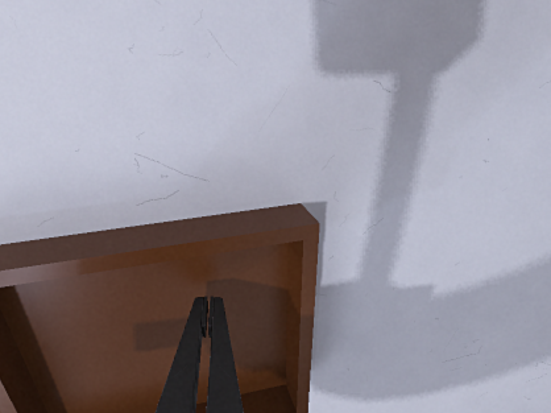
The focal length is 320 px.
For the fingertips to be even with the surface at (425, 205), the arm must advance 4.1 cm.
Distance from the fingertips to the surface at (451, 209): 13.3 cm.
Laterally, the surface at (425, 205) lies away from the gripper tips by 10.7 cm to the right.
The lateral shift required before the jaws line up with the tray at (136, 319) is 3.5 cm to the left.
With respect to the fingers, the surface at (53, 182) is located on the left.
The approach depth from the fingertips to the surface at (53, 182) is about 1.4 cm.
The tray at (136, 319) sits 15.5 cm from the camera.
